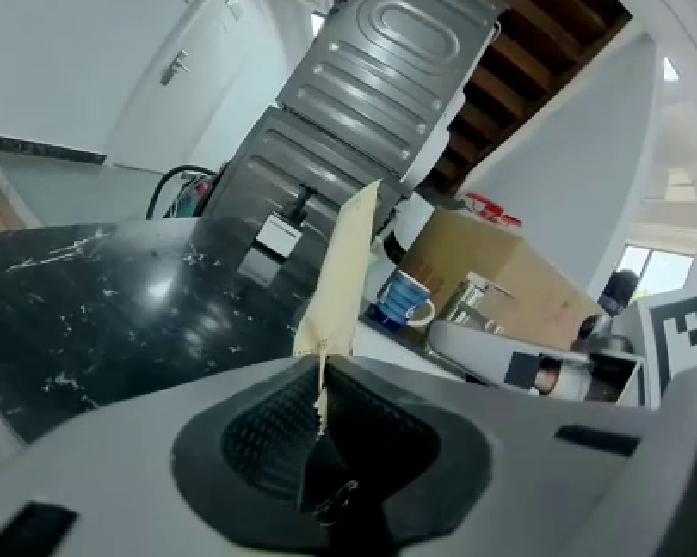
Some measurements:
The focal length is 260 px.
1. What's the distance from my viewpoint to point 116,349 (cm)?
11.0
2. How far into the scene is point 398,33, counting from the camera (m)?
0.588
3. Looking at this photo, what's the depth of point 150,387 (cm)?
11.1
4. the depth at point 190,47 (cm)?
133.2
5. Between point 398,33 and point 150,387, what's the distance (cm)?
97.8
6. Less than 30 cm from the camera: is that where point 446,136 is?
No.
